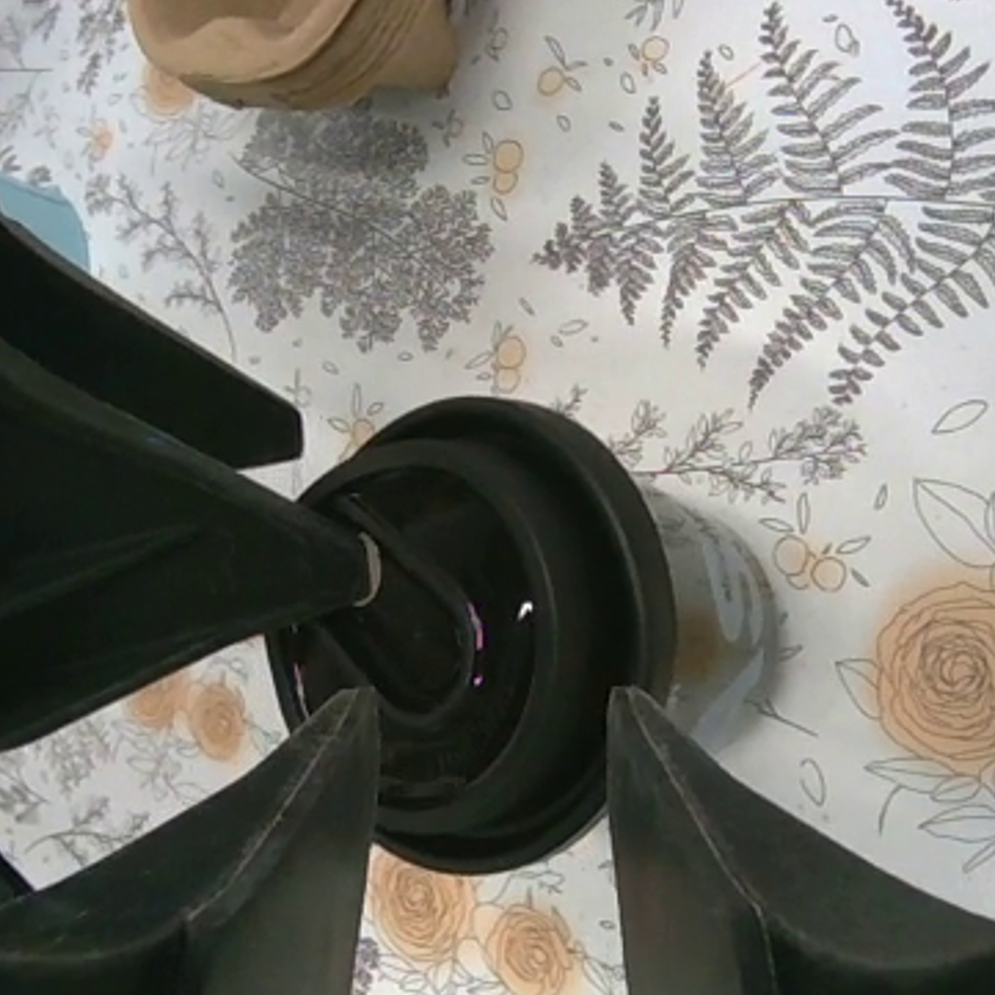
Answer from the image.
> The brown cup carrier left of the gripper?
yes
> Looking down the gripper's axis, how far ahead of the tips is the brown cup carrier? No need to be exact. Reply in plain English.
Still 21 cm.
